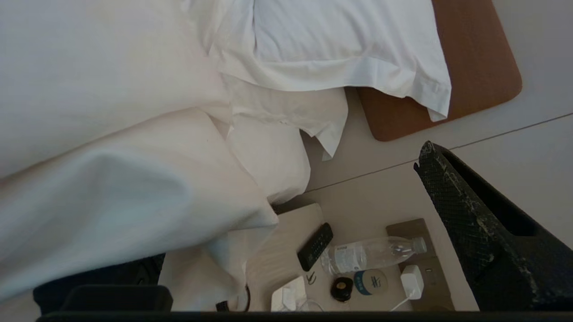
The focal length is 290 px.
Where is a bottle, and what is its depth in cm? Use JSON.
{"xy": [374, 254], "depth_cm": 65.0}
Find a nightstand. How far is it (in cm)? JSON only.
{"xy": [287, 250], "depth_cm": 60.9}
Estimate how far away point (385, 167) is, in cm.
72.9
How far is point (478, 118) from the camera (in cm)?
62.5
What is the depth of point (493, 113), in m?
0.61
